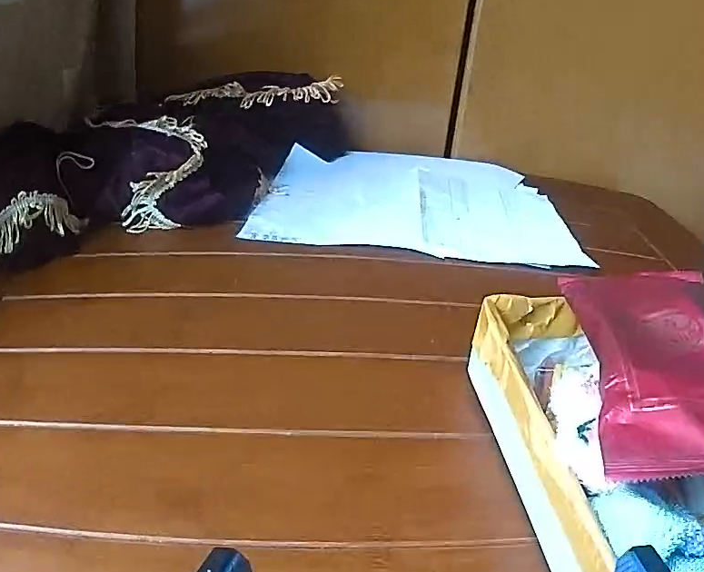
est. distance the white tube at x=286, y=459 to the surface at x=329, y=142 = No white tube in view
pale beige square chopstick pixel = No pale beige square chopstick in view
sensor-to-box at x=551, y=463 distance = 0.181 m
